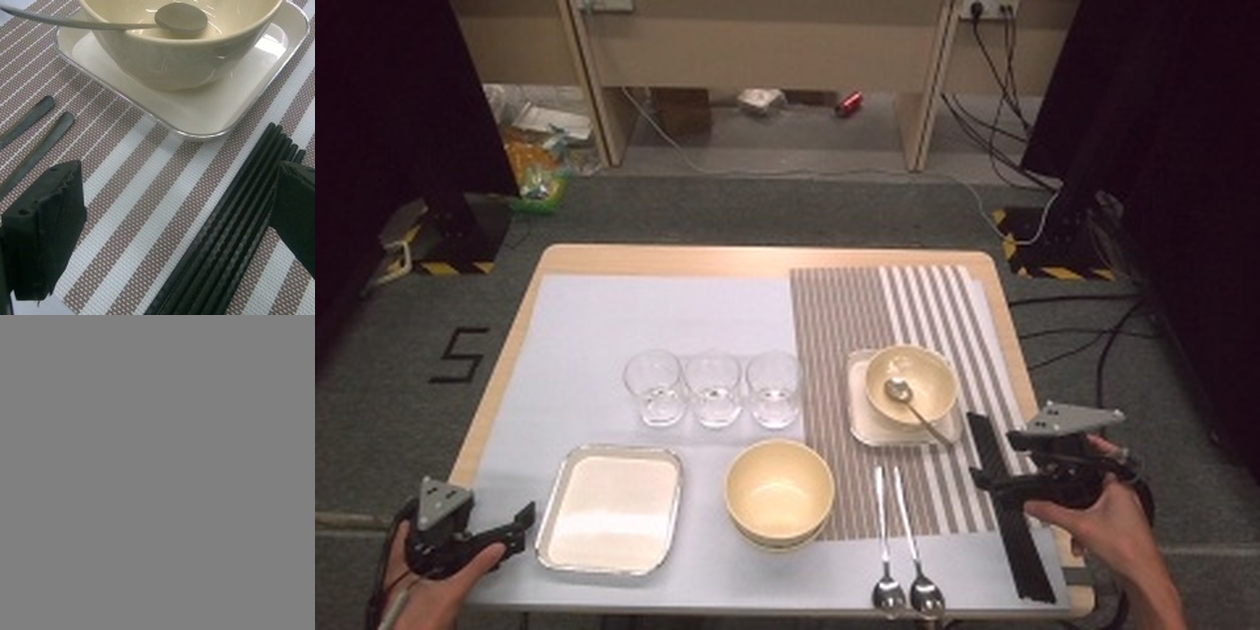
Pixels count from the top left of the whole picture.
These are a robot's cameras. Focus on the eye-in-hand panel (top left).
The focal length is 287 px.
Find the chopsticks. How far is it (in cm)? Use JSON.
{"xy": [231, 227], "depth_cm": 16.3}
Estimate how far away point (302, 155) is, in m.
0.184
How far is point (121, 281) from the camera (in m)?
0.154
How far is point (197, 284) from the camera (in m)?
0.151
